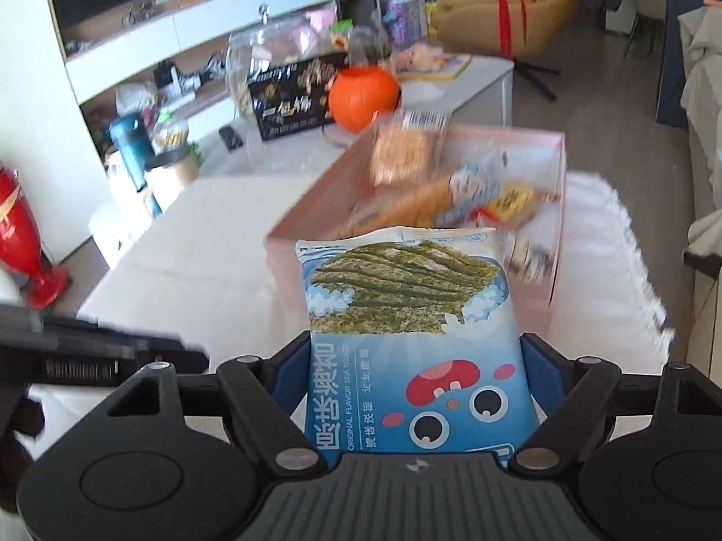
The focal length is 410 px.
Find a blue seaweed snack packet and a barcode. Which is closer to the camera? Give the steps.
Blue seaweed snack packet: at (416, 366), depth ≈ 11.8 cm
Barcode: at (413, 119), depth ≈ 36.5 cm
Compare the depths: 11.8 < 36.5
Closer to the camera: blue seaweed snack packet
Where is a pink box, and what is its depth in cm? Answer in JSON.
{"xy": [535, 156], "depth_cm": 36.0}
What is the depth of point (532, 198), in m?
0.35
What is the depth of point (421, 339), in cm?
12.2
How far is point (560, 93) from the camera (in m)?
2.02
